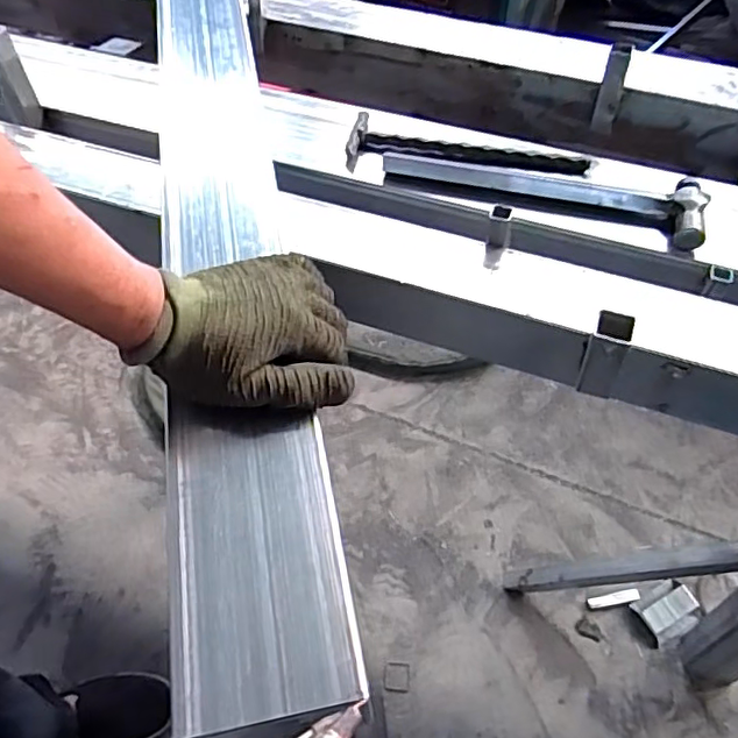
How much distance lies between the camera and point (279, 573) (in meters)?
0.374

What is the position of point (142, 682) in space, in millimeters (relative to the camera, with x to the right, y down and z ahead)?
(-365, 506, 1071)

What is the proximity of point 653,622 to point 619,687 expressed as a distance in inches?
4.91

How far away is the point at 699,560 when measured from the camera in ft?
3.019

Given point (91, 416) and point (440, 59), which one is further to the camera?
point (91, 416)

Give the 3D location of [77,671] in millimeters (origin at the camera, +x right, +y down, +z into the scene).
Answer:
(-480, 498, 1094)

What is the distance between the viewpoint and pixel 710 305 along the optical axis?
584 millimetres

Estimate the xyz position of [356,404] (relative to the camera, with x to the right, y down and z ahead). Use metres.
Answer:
(-0.026, 0.075, 1.403)

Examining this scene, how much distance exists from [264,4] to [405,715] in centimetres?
107.2

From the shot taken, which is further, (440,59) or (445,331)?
(440,59)

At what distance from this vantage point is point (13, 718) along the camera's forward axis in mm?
846

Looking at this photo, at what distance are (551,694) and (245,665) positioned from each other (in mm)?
880

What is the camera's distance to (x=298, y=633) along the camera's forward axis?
356 mm

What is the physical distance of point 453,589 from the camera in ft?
3.859

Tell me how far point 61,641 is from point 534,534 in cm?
85.0

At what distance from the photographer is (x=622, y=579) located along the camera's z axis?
100.3 cm

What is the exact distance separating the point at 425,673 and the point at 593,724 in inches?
10.57

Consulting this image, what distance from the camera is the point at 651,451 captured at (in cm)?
131.4

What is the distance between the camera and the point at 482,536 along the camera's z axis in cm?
122.7

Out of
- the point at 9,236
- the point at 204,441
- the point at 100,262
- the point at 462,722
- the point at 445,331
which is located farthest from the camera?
the point at 462,722

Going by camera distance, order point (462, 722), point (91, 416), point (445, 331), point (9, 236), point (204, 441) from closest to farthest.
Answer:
1. point (9, 236)
2. point (204, 441)
3. point (445, 331)
4. point (462, 722)
5. point (91, 416)

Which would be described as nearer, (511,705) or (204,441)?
(204,441)

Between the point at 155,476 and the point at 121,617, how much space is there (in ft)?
0.884
